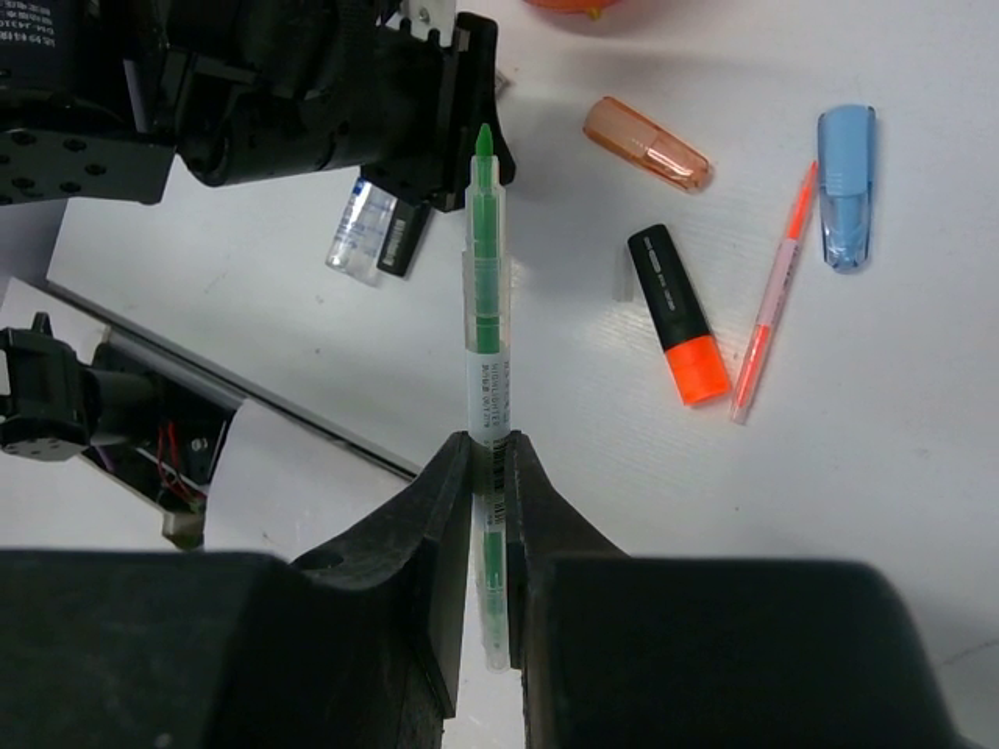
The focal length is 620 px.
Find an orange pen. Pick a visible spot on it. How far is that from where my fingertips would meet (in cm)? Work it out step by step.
Where the fingertips would meet: at (488, 448), depth ≈ 14.9 cm
Orange pen: at (789, 250), depth ≈ 32.7 cm
Forward = object depth − fingertip depth = 32.7 − 14.9 = 17.8 cm
Right of the fingertips ≈ 15.4 cm
Down from the fingertips ≈ -8.3 cm
Distance = √(forward² + right² + down²) = √(17.8² + 15.4² + (-8.3)²) = 25.0 cm
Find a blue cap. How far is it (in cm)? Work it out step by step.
Position in the image: (848, 125)
Edge pixels: (846, 105), (846, 270)
Apparent span = 270 − 105 = 165 px
True span ≈ 8.6 cm
Depth = focal length × true span ÷ apparent span = 620 × 8.6 ÷ 165 = 32.3 cm
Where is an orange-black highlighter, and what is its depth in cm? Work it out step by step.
Position in the image: (695, 362)
Edge pixels: (646, 230), (709, 400)
Apparent span = √((709 − 646)² + (400 − 230)²) = 181 px
True span ≈ 10.4 cm
Depth = focal length × true span ÷ apparent span = 620 × 10.4 ÷ 181 = 35.6 cm
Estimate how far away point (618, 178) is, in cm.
37.7
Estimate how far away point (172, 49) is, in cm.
19.9
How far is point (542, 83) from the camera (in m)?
0.406
